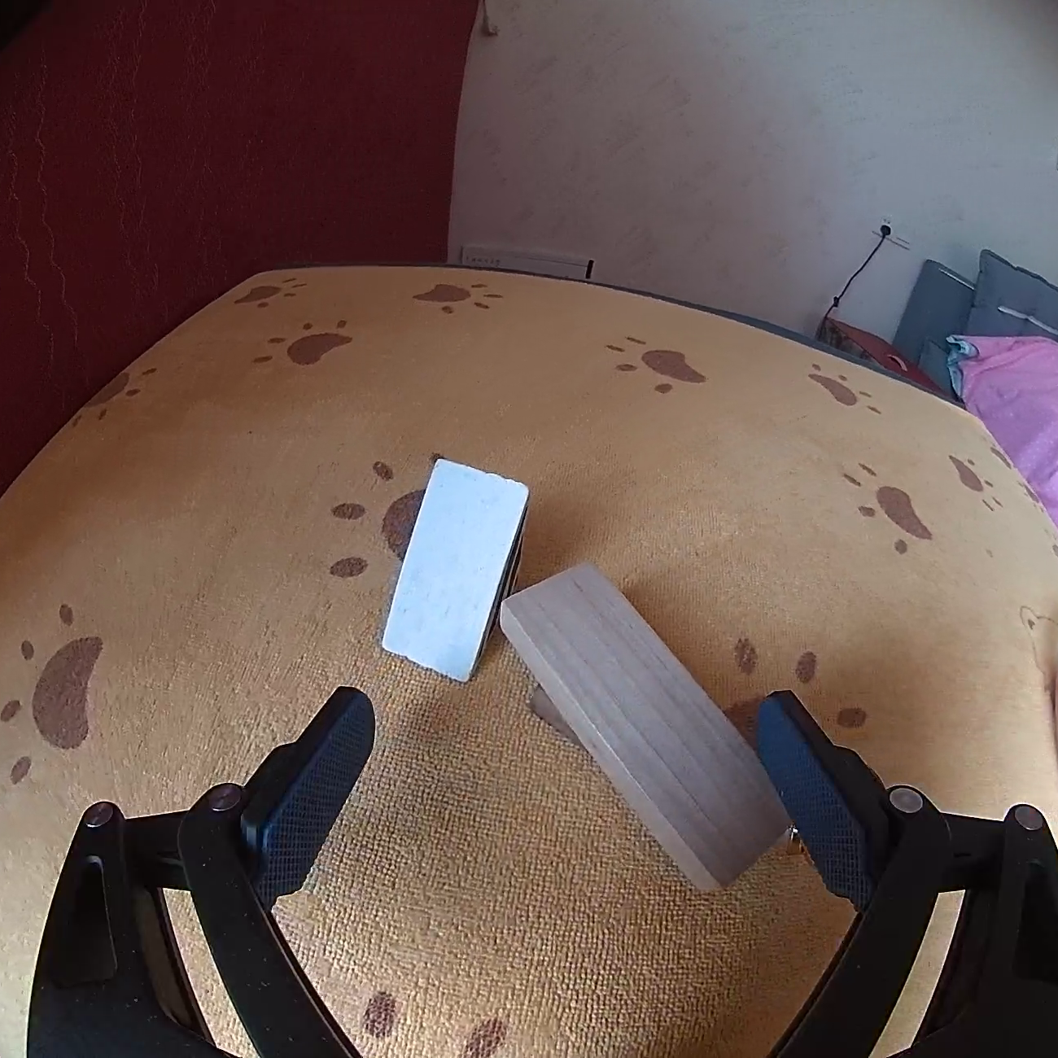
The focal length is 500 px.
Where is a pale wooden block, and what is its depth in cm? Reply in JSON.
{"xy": [641, 733], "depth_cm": 10.9}
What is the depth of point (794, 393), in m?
0.30
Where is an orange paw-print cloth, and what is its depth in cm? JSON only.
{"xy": [195, 489], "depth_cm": 17.0}
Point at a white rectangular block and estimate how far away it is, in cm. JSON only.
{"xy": [456, 570], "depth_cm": 13.7}
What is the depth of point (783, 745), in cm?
9.5
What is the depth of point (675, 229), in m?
1.24
